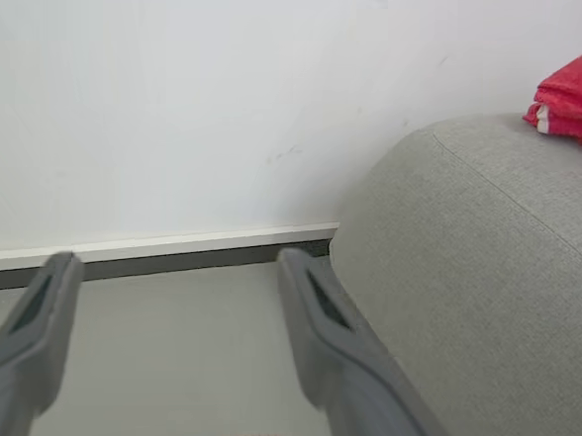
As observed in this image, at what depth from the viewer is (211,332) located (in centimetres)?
69.0

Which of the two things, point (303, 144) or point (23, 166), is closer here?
point (23, 166)

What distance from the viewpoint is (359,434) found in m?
0.074

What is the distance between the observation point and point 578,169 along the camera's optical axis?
1.769ft

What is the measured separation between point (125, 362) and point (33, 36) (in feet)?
1.363

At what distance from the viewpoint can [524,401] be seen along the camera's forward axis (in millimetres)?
473

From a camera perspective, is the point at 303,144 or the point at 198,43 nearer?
the point at 198,43

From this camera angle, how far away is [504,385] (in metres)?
0.486

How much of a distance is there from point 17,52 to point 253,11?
268 millimetres

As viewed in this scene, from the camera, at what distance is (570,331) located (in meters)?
0.448

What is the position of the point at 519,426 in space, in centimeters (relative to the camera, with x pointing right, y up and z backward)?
(19.7, -18.5, -47.7)

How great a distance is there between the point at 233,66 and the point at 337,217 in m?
0.355

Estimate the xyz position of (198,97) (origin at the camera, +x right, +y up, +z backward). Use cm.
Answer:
(-11.4, 15.1, -59.4)

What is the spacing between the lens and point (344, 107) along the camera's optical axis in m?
0.712

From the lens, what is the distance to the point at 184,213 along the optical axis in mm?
700

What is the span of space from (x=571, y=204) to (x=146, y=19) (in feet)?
1.471
